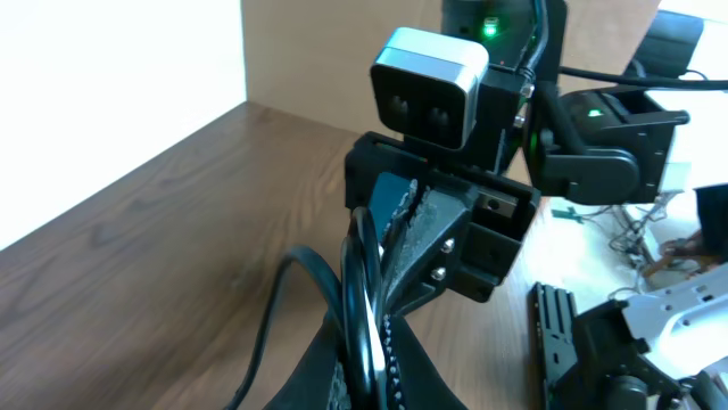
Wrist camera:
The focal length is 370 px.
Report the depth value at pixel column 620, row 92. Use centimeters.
25.8 cm or so.
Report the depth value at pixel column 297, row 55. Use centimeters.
86.5 cm or so.
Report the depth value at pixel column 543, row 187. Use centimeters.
23.4 cm or so.
